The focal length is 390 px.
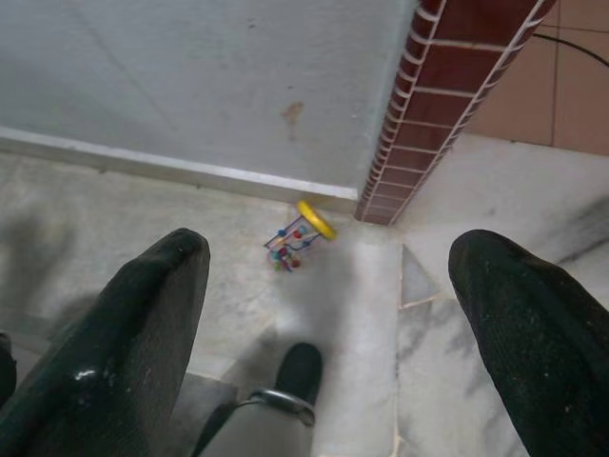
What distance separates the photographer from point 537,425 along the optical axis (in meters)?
0.069

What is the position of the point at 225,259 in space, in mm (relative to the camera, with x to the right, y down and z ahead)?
(-144, 63, 701)

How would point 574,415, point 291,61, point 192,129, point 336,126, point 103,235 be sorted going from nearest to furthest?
1. point 574,415
2. point 291,61
3. point 336,126
4. point 192,129
5. point 103,235

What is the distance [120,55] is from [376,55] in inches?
10.36

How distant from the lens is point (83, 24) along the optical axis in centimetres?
35.9

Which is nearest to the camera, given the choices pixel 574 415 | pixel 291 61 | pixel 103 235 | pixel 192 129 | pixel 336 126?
pixel 574 415

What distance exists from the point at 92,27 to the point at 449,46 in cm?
32.1

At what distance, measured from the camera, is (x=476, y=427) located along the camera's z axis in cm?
61.7

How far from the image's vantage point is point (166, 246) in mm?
87

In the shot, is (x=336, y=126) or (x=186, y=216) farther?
(x=186, y=216)

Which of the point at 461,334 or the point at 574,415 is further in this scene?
the point at 461,334

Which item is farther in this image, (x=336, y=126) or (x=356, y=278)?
(x=356, y=278)

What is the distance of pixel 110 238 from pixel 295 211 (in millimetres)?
353

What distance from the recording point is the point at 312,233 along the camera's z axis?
0.698 m

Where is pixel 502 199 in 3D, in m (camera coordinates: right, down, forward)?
(0.363, -0.047, 0.706)

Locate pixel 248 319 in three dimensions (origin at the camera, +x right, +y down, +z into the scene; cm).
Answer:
(-9.9, 16.5, 67.4)

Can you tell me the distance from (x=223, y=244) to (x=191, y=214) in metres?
0.085

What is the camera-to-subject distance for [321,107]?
41.0 cm

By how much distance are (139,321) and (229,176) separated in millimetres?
605

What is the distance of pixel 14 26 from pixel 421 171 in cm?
45.0

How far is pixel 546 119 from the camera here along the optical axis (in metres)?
0.753

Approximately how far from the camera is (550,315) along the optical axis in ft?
0.213

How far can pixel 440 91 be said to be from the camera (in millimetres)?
291
